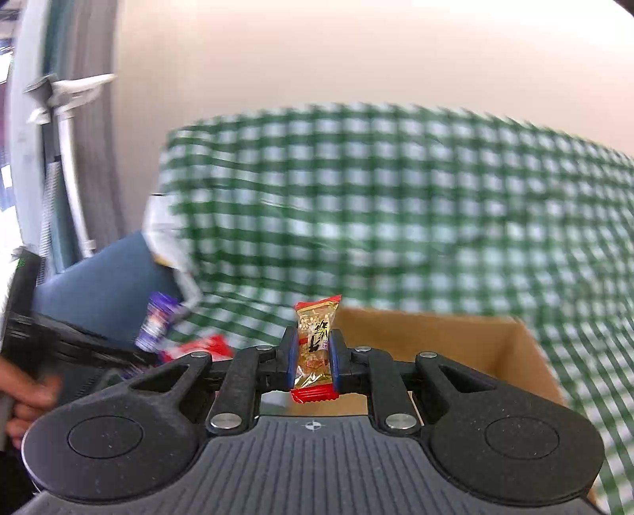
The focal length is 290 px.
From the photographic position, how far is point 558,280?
1.511 ft

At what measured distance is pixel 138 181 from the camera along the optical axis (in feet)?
2.927

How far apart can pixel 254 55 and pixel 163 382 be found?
2.765 ft

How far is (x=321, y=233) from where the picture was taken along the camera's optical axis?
0.607m

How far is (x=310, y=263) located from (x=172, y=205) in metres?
0.335

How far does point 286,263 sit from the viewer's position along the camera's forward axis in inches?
25.09

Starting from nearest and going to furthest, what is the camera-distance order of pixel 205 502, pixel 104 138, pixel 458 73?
pixel 205 502 → pixel 458 73 → pixel 104 138

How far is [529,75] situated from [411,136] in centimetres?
43.1

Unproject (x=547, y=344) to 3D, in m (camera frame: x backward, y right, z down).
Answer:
(-0.445, 0.472, 0.159)

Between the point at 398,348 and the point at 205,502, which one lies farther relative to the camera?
the point at 398,348

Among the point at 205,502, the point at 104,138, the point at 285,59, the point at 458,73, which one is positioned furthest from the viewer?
the point at 104,138

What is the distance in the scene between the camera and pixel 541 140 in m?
0.495

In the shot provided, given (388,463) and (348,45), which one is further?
(348,45)

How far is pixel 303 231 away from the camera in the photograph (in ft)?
1.976

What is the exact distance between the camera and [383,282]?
0.608 meters

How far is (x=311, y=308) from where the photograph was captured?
0.509 feet

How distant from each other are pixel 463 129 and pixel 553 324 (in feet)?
1.533

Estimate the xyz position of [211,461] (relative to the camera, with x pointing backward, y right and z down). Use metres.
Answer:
(-0.044, -0.019, 0.036)

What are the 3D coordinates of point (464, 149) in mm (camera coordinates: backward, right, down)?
(-538, 320, -246)

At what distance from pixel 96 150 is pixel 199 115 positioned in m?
0.426

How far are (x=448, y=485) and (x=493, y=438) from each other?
1.6cm

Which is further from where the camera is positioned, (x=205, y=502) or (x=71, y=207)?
(x=71, y=207)

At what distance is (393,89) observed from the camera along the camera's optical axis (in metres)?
0.609
